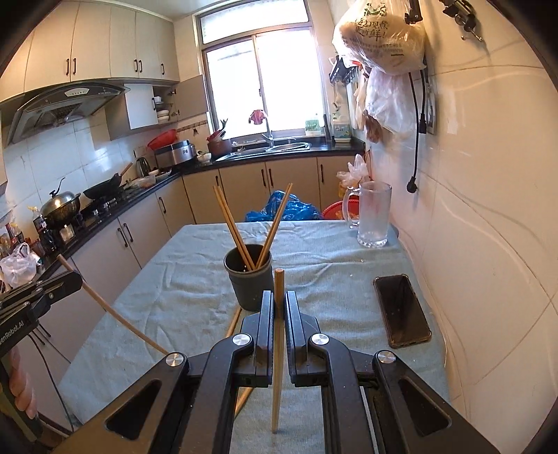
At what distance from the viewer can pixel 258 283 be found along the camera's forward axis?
0.349 metres

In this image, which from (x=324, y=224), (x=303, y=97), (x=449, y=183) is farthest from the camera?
(x=303, y=97)

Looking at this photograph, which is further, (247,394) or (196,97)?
(196,97)

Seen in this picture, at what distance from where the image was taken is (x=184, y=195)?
167.4 cm

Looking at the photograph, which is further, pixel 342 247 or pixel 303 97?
pixel 303 97

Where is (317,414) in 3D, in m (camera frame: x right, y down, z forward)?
(0.055, 0.226, 0.208)

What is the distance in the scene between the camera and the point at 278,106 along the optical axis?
175.4 cm

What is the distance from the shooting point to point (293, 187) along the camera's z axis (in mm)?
1530

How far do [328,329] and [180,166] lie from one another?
5.801 ft

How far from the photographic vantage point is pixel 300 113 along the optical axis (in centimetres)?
175.9

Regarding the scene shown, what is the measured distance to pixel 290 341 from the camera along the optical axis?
0.078 meters

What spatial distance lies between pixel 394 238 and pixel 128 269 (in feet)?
4.436

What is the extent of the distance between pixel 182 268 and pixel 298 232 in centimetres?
33.8

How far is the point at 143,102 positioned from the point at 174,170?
0.728m

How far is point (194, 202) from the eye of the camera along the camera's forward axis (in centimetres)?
173.4

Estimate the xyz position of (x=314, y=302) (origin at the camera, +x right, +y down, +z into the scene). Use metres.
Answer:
(0.073, 0.114, 0.386)

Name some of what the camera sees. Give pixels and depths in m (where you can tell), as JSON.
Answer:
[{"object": "black phone", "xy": [401, 311], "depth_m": 0.318}, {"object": "grey-blue cloth", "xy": [195, 279], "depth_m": 0.484}, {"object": "glass mug", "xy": [373, 215]}]

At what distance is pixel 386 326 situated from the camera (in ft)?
1.002
